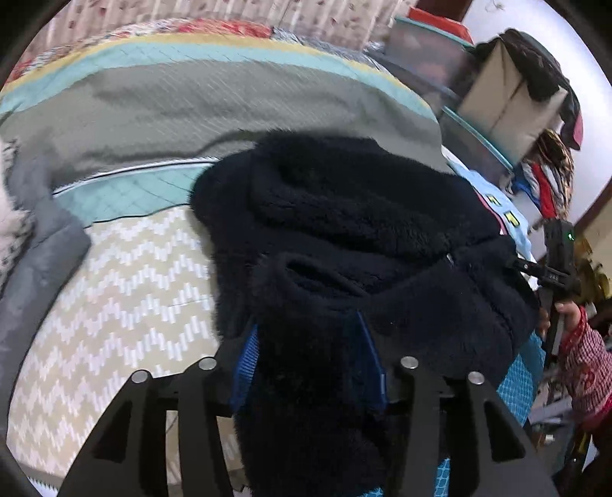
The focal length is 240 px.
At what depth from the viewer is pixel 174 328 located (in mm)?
187

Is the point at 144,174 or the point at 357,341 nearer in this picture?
the point at 357,341

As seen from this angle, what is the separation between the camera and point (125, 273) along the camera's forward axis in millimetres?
193

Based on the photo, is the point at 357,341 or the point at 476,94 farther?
the point at 476,94

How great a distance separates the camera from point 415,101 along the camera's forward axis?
22.07 inches

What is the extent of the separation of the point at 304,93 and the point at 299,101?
2.5cm

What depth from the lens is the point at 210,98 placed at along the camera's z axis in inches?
11.99

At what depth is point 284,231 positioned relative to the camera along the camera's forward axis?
0.628 feet

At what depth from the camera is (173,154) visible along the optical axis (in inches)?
11.65

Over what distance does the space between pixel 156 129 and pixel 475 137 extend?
1.02m

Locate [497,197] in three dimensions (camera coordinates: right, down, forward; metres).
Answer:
(0.587, -0.189, 0.524)

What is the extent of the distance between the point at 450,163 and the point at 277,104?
617 millimetres

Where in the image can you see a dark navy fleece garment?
(344, 237)

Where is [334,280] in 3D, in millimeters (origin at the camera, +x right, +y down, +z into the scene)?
(20, 15, 165)

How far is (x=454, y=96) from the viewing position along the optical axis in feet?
2.23

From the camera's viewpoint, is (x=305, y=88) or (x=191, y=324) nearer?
(x=191, y=324)

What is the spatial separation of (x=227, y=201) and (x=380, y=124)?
1.660 ft

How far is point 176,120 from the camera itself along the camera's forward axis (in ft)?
0.94

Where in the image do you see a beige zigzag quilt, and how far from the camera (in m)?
(126, 306), 0.178 m
